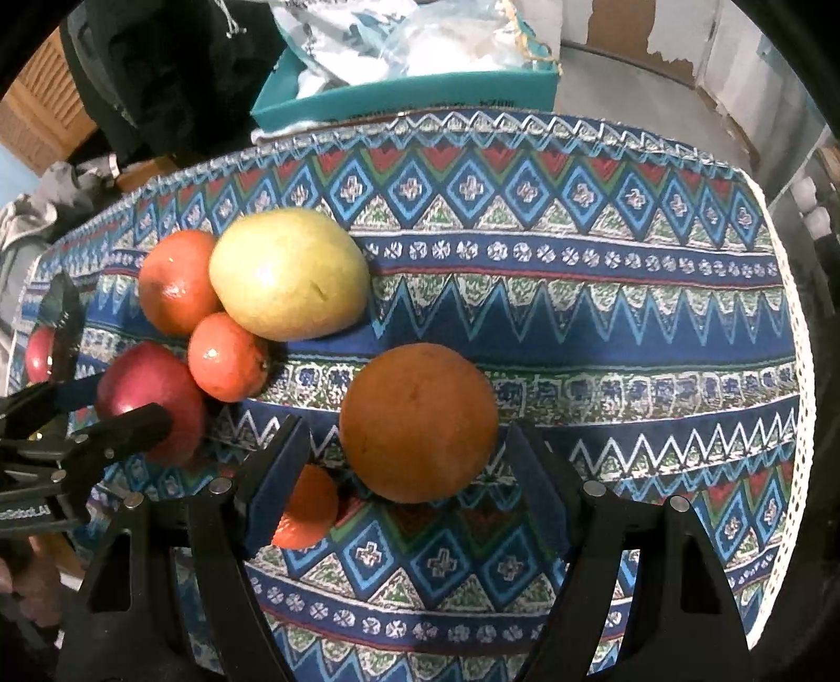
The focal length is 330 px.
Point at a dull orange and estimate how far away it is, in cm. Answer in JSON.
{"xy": [418, 422], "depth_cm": 10.6}
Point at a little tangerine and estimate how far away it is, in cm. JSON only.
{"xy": [310, 506], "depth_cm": 11.8}
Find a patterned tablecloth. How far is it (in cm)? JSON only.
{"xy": [630, 314], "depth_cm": 14.6}
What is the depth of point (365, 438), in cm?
11.0
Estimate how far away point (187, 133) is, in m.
0.383
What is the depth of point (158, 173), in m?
0.604
